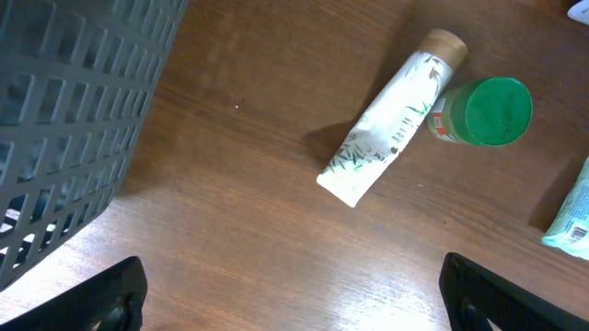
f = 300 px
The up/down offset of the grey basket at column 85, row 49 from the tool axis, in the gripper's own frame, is 5.7 centimeters up.
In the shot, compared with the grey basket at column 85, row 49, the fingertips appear lower.
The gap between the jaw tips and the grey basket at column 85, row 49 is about 18.2 centimeters.
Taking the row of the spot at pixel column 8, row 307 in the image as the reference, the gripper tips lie above it.
